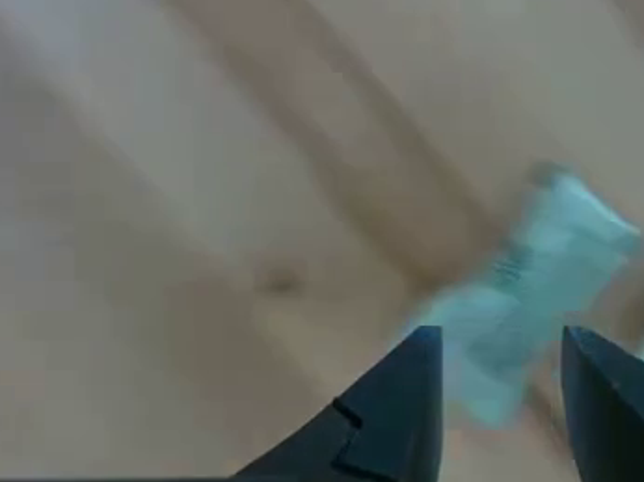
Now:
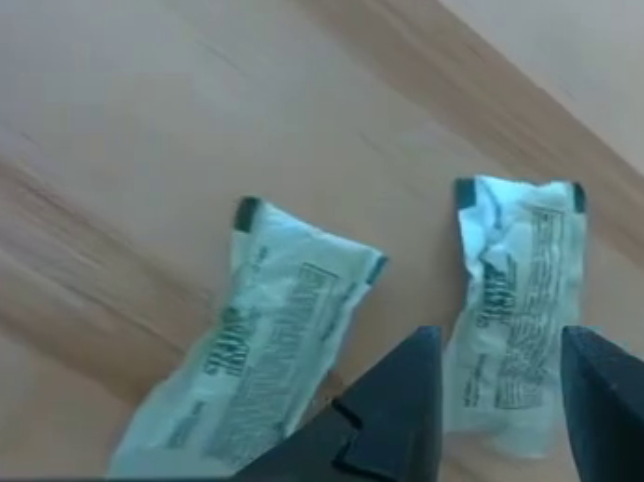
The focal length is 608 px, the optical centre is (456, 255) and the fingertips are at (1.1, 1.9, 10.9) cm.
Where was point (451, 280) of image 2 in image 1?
out of view
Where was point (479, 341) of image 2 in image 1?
out of view
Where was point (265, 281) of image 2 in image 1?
[552, 232]
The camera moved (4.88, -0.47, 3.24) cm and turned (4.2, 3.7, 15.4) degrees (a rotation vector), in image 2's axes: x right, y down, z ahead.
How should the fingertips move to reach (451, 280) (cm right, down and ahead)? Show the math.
In image 1: out of view, so can't triangulate
Estimated depth ≈ 12.5 cm
Right of the camera = (x − centre x) × depth ÷ focal length = (451 − 456) × 12.5 ÷ 608 = -0.1 cm
Down from the camera = (y − centre y) × depth ÷ focal length = (280 − 255) × 12.5 ÷ 608 = 0.5 cm
From the fingertips = (right, down, depth) − fingertips = (-0.1, 0.5, 12.5) − (1.1, 1.9, 10.9) = (-1.2, -1.4, 1.6) cm
Is that point where the fingertips would close? no
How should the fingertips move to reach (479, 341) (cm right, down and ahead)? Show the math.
In image 1: out of view, so can't triangulate
Estimated depth ≈ 12.2 cm
Right of the camera = (x − centre x) × depth ÷ focal length = (479 − 456) × 12.2 ÷ 608 = 0.5 cm
Down from the camera = (y − centre y) × depth ÷ focal length = (341 − 255) × 12.2 ÷ 608 = 1.7 cm
From the fingertips = (right, down, depth) − fingertips = (0.5, 1.7, 12.2) − (1.1, 1.9, 10.9) = (-0.6, -0.2, 1.3) cm
Is that point where the fingertips would close? maybe
